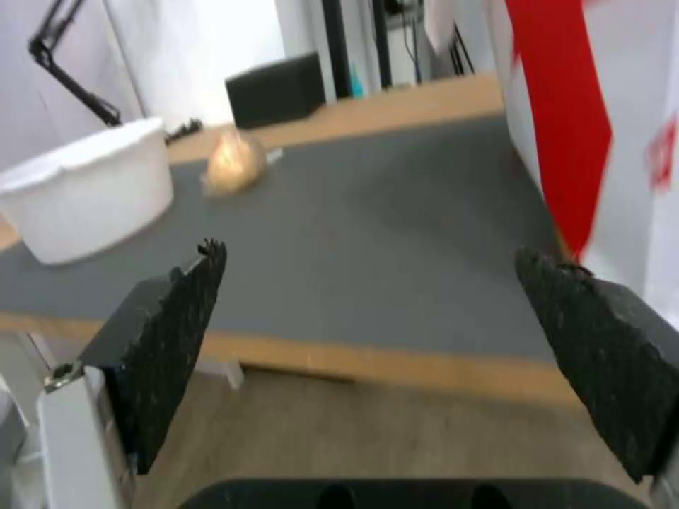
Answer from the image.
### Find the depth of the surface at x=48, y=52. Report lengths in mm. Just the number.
895

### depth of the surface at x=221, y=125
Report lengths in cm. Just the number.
103.3

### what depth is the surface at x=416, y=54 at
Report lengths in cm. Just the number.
187.9

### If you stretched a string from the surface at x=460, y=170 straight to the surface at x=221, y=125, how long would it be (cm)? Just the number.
83.7

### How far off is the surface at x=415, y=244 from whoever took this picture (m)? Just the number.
0.305

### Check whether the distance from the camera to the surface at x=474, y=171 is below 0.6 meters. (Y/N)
Y

